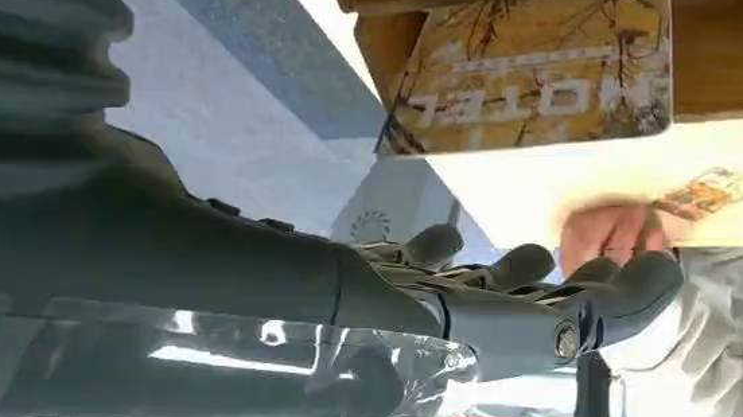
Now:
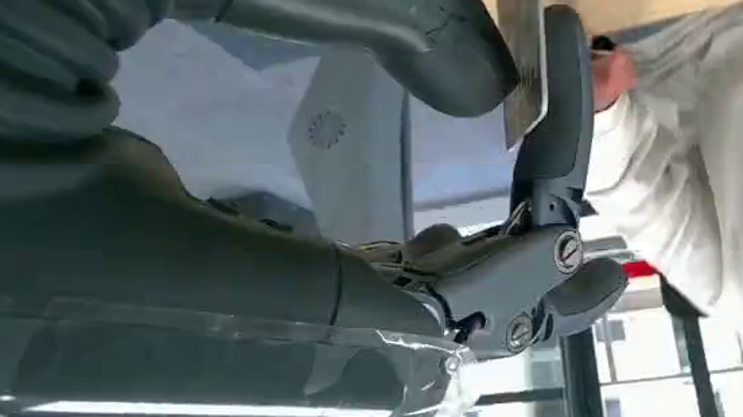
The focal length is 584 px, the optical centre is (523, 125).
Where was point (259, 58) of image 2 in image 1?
[326, 128]
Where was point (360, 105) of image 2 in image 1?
[407, 210]
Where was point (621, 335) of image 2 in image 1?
out of view
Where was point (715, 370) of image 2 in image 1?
out of view
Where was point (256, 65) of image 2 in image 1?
[322, 134]
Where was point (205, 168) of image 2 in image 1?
[256, 215]
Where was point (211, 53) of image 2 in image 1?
[284, 116]
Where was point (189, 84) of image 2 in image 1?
[258, 139]
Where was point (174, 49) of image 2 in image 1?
[251, 107]
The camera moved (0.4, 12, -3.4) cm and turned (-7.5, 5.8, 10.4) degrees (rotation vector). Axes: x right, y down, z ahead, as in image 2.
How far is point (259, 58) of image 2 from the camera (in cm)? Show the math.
Match in image 1: (326, 128)
Lens distortion: small
Without the rotation = (326, 128) rotated by (7.5, -5.8, -10.4) degrees = (254, 93)
Parallax in y = 93 - 58 = 35 px
Pixels from centre = 93 - 125 = -32 px
Depth = (focal length * move down - pixels from centre * move ahead) / parallax = (584 * 12 - (-32) * (-3.4)) / 35 = (7008 - 108.8) / 35 = 6899.2 / 35 = 197.1 cm
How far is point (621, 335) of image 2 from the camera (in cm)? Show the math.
Match in image 1: out of view, so can't triangulate
Depth by eye ≈ 325.9 cm
